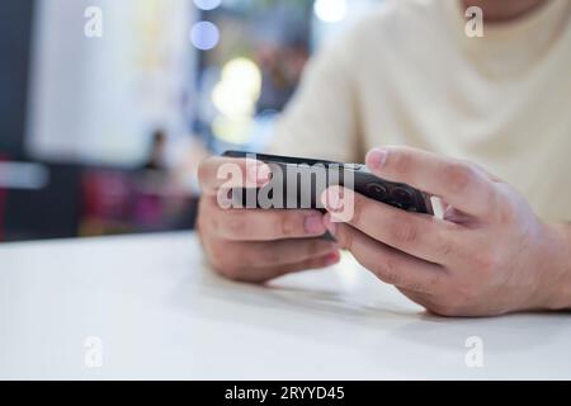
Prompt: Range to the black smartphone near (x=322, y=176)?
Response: About 26.2 inches.

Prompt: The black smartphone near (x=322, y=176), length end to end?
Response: Probably 5.9 inches.

